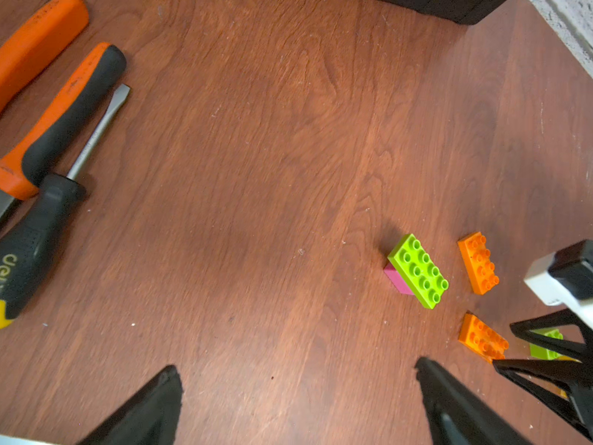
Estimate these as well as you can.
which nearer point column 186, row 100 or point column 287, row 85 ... Point column 186, row 100
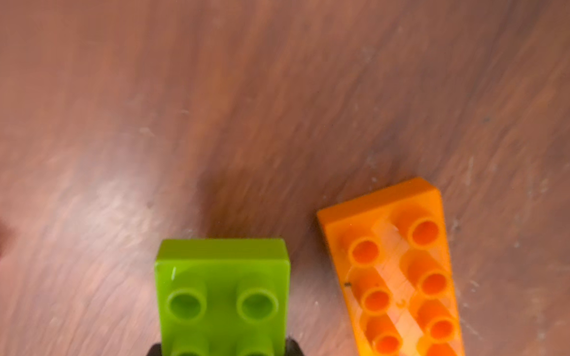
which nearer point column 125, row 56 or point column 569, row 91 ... Point column 125, row 56
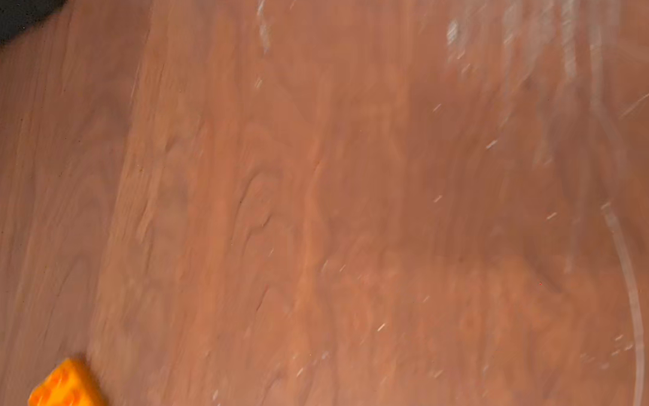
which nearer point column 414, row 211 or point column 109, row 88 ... Point column 414, row 211
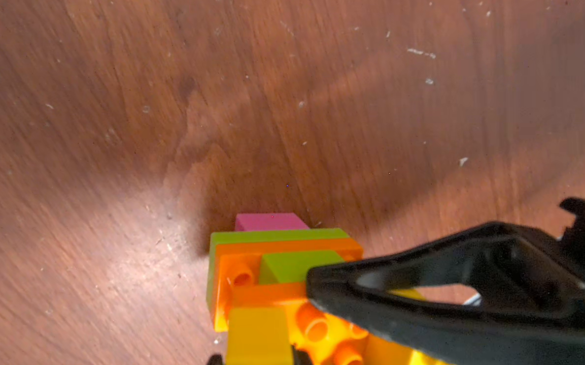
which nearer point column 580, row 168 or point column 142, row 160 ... Point column 142, row 160
